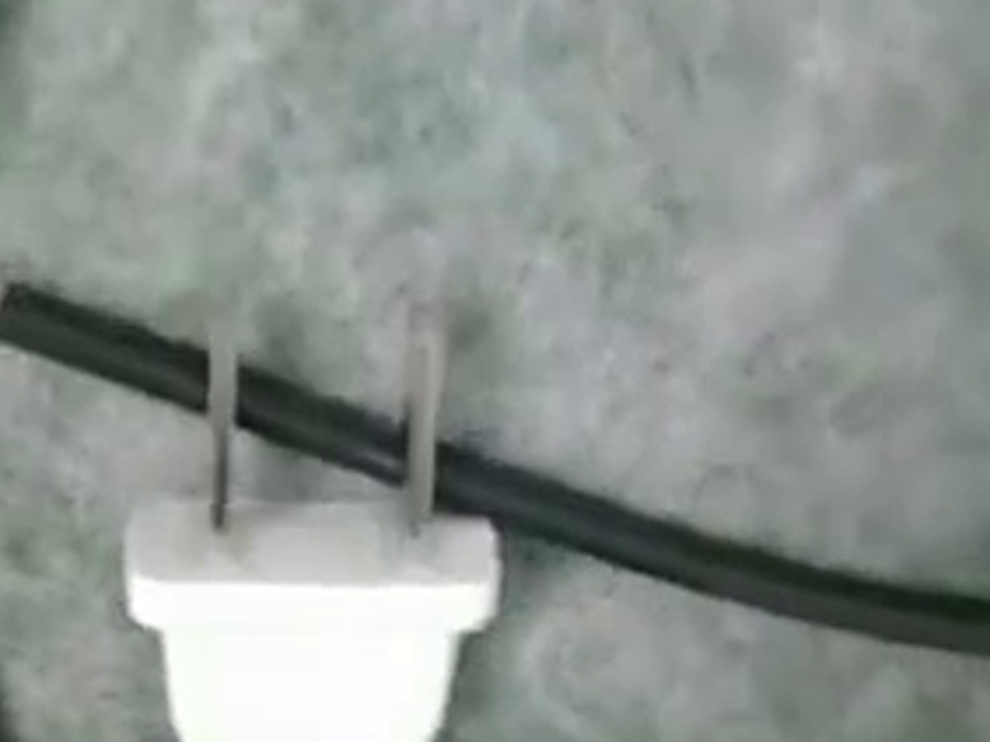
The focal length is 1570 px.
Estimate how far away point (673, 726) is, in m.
0.12
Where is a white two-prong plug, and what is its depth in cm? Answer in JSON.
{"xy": [309, 621], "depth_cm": 10.1}
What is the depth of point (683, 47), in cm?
10.0
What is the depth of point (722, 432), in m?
0.11
